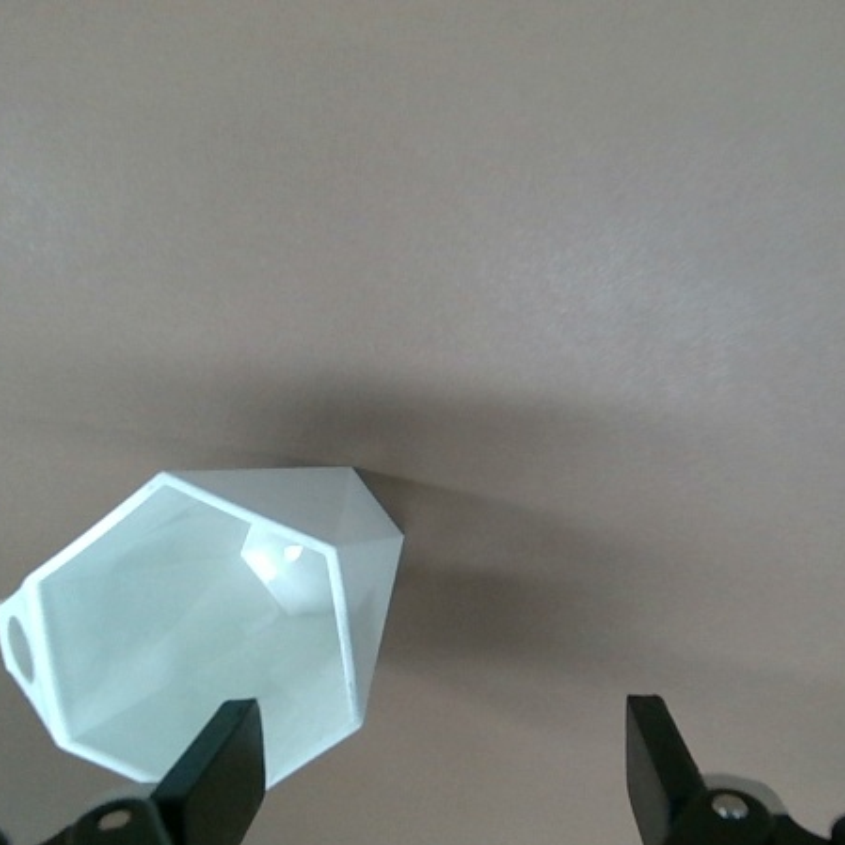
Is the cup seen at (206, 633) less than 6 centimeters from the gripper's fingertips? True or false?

false

